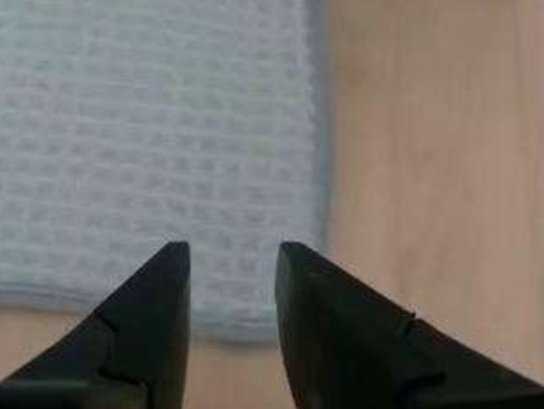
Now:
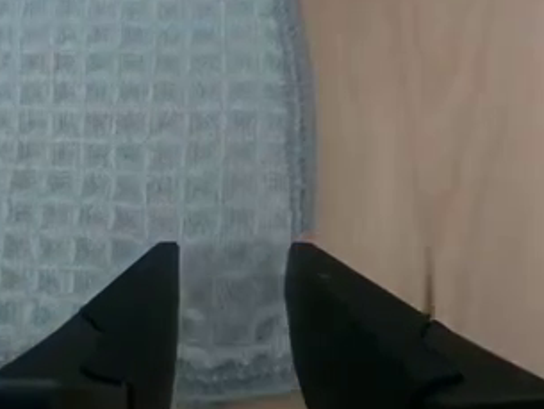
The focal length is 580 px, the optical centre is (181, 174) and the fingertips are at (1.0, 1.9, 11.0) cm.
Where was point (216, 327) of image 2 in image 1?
[261, 289]
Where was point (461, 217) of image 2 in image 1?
[428, 261]
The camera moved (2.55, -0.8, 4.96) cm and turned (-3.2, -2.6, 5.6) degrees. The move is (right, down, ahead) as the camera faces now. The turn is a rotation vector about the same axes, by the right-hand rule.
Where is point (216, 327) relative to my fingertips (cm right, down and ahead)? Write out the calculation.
Match in image 1: (261, 289)
Lens distortion: small
Corrected for the turn = (261, 289) rotated by (3.2, 2.6, -5.6) degrees = (296, 247)
Parallax in x = 296 - 216 = 80 px
Pixels from centre = 296 - 181 = 115 px
Depth = (focal length * move right - pixels from centre * move ahead) / parallax = (580 * 2.55 - 115 * 4.96) / 80 = (1479 - 570.4) / 80 = 908.6 / 80 = 11.4 cm
Right of the camera = (x - centre x) * depth / focal length = (216 - 181) * 11.4 / 580 = 0.7 cm
Down from the camera = (y - centre y) * depth / focal length = (327 - 174) * 11.4 / 580 = 3.0 cm
From the fingertips = (right, down, depth) - fingertips = (0.7, 3.0, 11.4) - (1.0, 1.9, 11.0) = (-0.3, 1.1, 0.4) cm
Between the fingers? maybe
